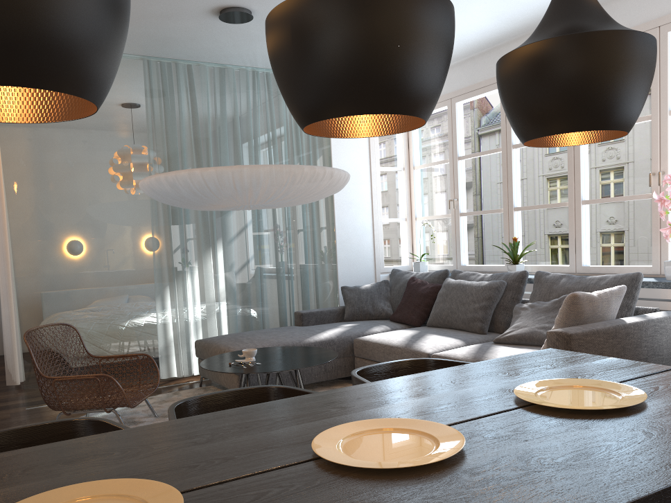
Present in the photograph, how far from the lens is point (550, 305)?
4016 mm

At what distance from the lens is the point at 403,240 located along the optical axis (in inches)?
1725

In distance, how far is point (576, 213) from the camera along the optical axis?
478 centimetres

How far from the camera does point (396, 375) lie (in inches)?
96.1

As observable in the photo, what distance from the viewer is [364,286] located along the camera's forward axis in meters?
5.77

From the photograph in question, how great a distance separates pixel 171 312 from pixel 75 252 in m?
0.91

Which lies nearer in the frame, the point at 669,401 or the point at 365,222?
the point at 669,401

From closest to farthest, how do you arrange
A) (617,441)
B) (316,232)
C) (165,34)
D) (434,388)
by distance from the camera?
(617,441)
(434,388)
(165,34)
(316,232)

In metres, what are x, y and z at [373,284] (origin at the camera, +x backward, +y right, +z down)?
(-5.79, 0.36, 0.31)

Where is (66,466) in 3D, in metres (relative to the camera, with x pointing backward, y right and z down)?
(-1.38, -0.62, 0.50)

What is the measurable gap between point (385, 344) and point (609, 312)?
1.61 metres

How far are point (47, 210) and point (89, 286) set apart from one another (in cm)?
67

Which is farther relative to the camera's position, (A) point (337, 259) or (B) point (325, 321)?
(A) point (337, 259)

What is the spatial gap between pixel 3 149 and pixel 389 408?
4.14 metres

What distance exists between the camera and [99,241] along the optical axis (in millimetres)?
4993

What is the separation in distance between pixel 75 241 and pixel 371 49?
14.1 ft

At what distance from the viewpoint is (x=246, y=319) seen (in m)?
5.62

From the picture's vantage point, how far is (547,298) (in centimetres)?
418

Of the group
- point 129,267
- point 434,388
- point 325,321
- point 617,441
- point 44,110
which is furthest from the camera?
point 325,321

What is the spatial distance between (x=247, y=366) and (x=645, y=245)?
201 ft

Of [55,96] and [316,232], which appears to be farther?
[316,232]

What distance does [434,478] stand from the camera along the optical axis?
47.1 inches

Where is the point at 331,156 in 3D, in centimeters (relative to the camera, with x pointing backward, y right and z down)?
(-611, -4, -92)
